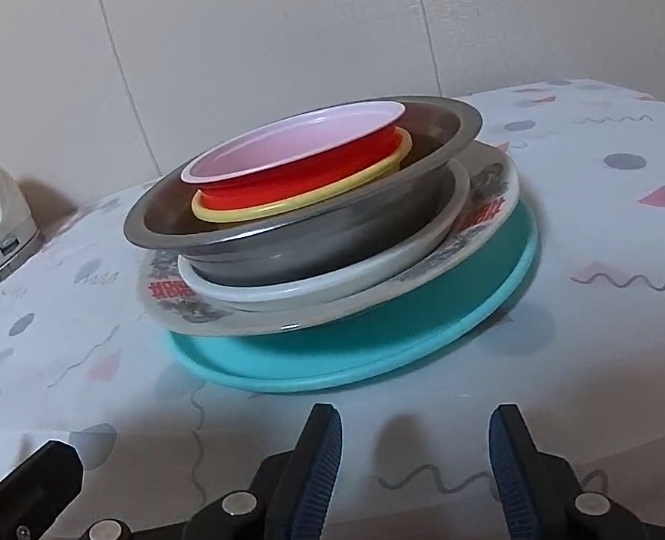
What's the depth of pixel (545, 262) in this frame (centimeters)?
19.5 centimeters
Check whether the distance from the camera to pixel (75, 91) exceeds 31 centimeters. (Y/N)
Y
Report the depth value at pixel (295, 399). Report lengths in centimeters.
17.6 centimeters
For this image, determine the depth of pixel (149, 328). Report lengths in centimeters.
25.4 centimeters
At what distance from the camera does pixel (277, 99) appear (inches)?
21.6 inches
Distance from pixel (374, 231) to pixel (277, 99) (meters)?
0.432 meters
